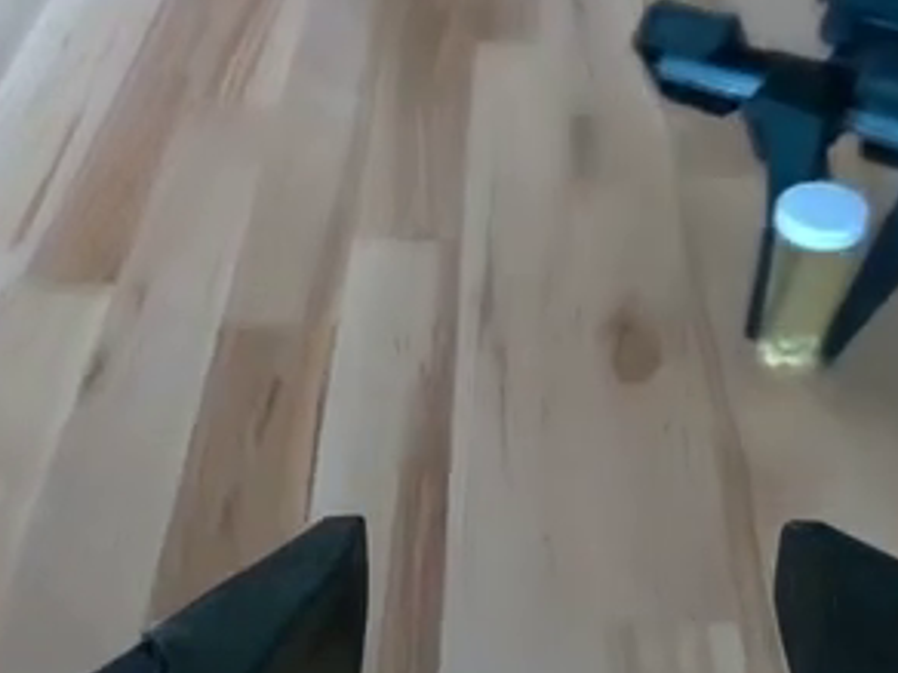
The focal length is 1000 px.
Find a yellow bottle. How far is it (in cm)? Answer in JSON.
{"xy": [819, 207], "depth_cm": 31.9}
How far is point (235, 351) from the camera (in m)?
0.364
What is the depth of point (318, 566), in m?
0.090
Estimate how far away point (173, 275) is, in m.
0.388
